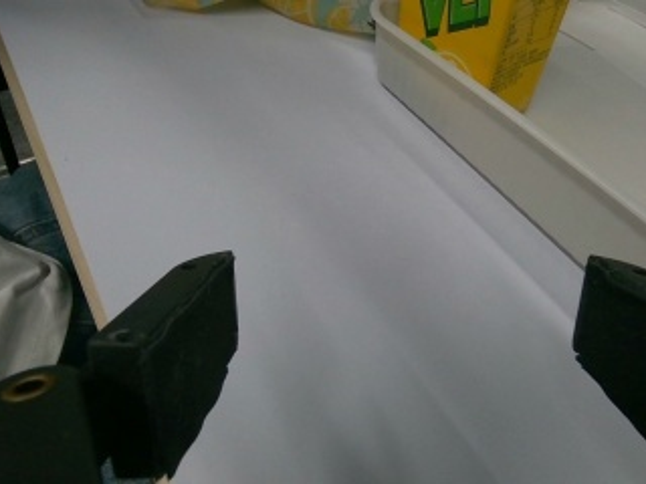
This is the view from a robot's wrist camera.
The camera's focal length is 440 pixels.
Question: camera distance: the spot at column 118, row 49 less than the spot at column 469, row 113?
Answer: no

Question: Need the farther of the spot at column 604, row 208 and the spot at column 406, row 132 from the camera.
Answer: the spot at column 406, row 132

Question: For this image, determine the depth of the spot at column 336, row 87.
Answer: approx. 0.236 m

